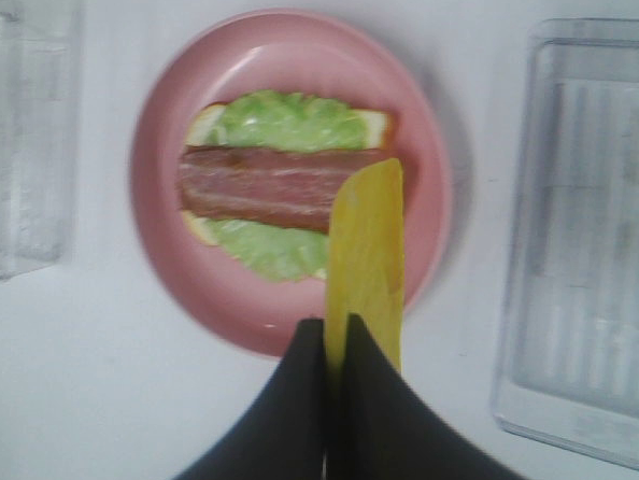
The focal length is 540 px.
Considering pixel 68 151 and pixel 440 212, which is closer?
pixel 440 212

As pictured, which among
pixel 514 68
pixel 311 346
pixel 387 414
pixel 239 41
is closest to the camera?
pixel 387 414

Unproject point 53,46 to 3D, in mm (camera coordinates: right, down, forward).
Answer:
(-195, -142, 392)

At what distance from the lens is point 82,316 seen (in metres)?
0.404

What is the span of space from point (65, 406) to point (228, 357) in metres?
0.147

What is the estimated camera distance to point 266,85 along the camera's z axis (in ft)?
1.097

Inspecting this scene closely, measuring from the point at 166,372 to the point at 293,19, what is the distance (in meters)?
0.250

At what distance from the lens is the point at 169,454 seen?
1.268 ft

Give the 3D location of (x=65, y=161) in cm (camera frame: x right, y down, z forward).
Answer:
(-18.7, -5.8, 39.7)

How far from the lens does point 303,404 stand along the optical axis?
3.30 inches

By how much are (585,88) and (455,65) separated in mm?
70

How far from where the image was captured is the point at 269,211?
30.9 cm

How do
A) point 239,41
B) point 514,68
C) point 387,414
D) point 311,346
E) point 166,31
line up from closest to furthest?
point 387,414, point 311,346, point 514,68, point 239,41, point 166,31

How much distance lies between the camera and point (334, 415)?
0.350ft

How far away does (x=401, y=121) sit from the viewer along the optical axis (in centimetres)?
31.0

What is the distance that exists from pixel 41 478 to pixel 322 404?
426 millimetres

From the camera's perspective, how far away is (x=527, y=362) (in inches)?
11.87

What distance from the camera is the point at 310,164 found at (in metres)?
0.300

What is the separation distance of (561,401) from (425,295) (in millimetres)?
91

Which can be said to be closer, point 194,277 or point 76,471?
point 194,277

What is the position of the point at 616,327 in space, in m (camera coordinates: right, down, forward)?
(0.153, 0.045, 0.282)

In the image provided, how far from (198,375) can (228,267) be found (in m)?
0.080

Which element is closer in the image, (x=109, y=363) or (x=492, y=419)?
(x=492, y=419)
